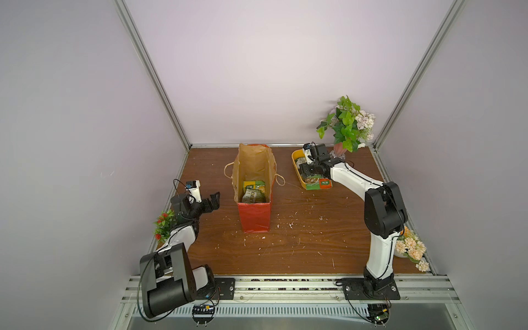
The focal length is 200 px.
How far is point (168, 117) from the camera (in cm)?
107.6
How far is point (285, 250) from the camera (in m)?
0.843
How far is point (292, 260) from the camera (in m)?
0.819
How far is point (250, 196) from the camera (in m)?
0.941
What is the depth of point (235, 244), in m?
0.864
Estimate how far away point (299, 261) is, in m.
0.816
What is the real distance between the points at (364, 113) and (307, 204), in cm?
51.5
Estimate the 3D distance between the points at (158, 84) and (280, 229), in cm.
87.9
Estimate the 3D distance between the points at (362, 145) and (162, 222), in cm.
89.4
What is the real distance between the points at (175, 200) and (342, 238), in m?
0.700
